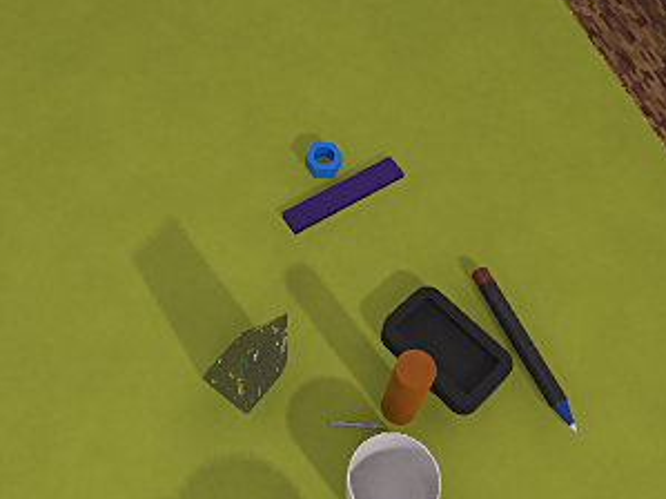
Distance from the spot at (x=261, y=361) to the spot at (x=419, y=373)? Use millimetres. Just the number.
92
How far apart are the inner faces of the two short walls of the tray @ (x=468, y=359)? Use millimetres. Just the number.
65
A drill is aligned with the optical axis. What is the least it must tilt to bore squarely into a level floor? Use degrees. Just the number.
29
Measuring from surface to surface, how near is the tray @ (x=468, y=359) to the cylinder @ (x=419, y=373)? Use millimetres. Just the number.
12
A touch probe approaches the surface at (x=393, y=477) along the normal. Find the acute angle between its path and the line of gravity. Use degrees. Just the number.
0
